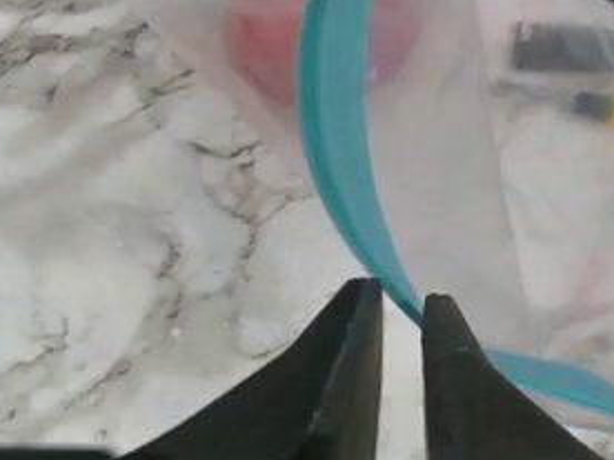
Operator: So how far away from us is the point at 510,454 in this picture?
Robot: roughly 7.8 cm
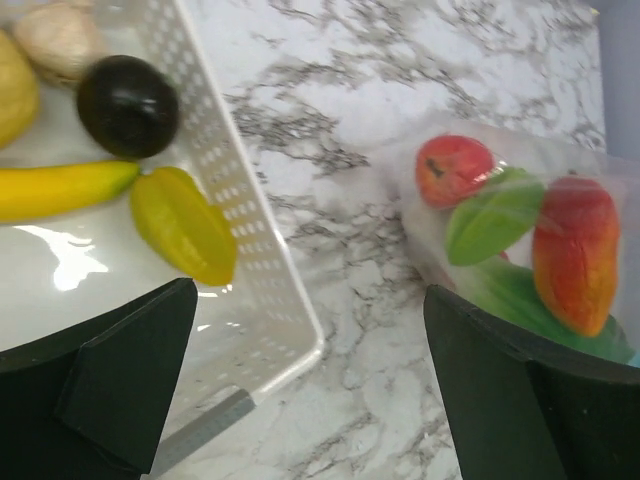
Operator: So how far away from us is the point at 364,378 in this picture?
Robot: roughly 39.9 cm
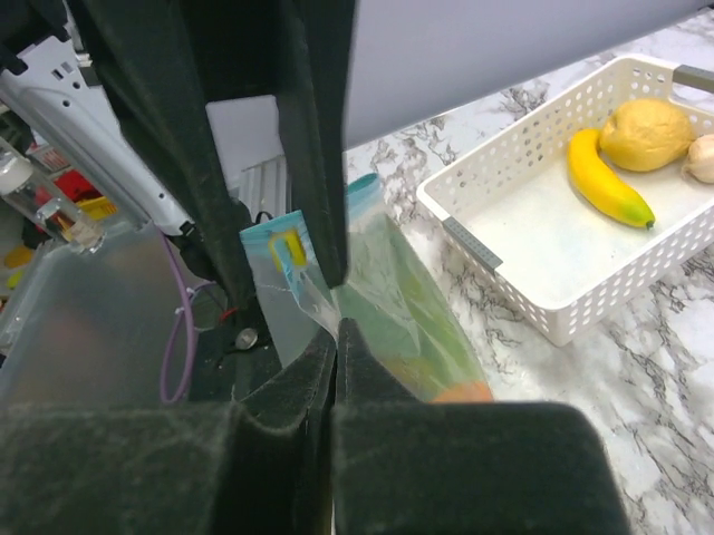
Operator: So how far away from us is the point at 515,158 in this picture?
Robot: roughly 50.2 cm
